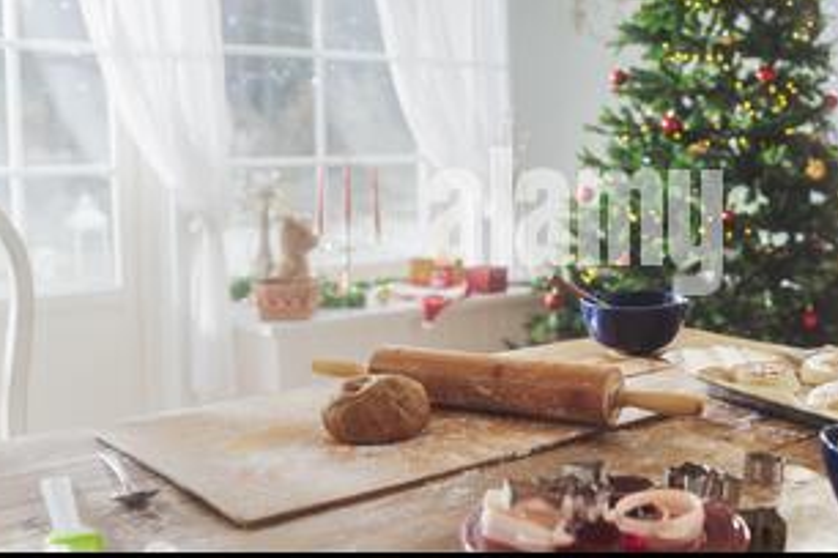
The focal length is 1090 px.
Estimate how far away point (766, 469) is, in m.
0.884
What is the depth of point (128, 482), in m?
0.863
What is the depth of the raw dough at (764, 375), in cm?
112.4
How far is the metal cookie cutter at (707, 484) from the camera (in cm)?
84.4
